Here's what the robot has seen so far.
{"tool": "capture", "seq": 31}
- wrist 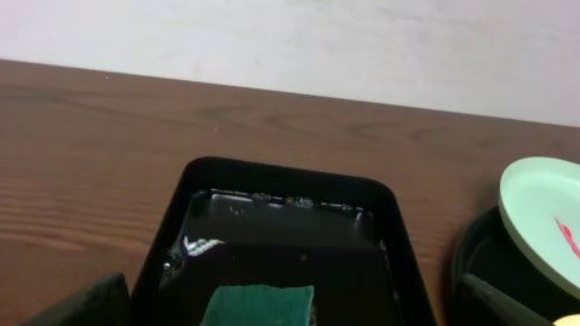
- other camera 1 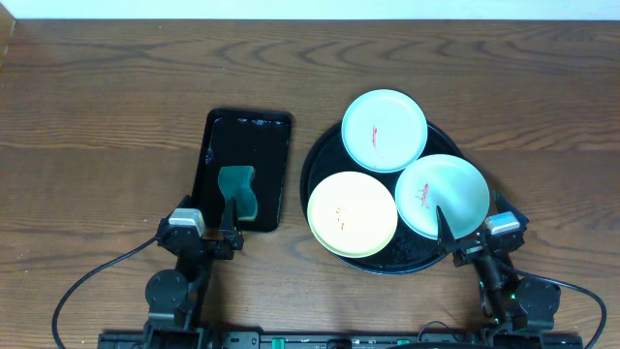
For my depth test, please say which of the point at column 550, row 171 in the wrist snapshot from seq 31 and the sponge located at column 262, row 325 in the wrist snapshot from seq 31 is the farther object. The point at column 550, row 171 in the wrist snapshot from seq 31
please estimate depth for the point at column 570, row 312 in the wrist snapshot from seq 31 0.312 m
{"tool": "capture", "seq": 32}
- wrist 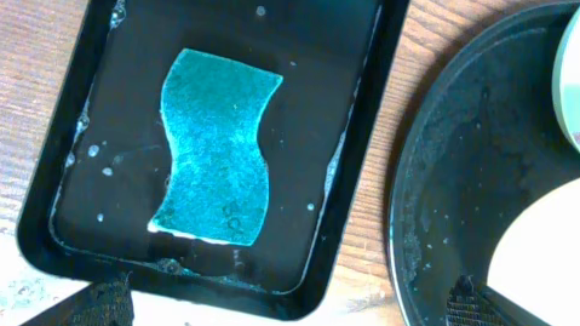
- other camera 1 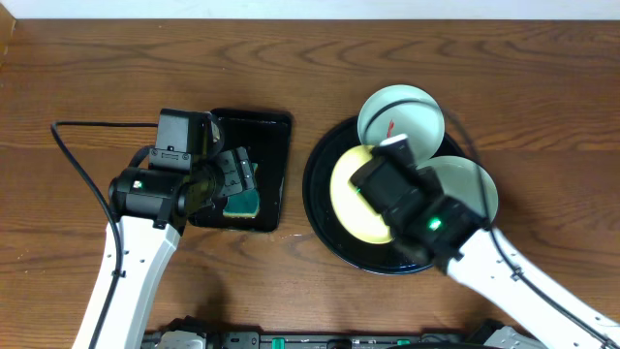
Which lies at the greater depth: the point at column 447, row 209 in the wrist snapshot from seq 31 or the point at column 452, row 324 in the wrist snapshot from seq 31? The point at column 447, row 209 in the wrist snapshot from seq 31
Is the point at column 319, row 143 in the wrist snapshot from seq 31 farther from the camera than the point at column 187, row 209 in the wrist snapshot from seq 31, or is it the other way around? The point at column 319, row 143 in the wrist snapshot from seq 31
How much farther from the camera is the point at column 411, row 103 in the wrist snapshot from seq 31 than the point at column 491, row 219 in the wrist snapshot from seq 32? 0.289 m
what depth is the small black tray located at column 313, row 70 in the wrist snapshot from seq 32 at 0.285 m
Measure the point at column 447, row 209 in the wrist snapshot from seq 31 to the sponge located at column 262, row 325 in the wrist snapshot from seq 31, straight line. 0.247 m
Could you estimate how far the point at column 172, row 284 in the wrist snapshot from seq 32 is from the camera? 0.255 m
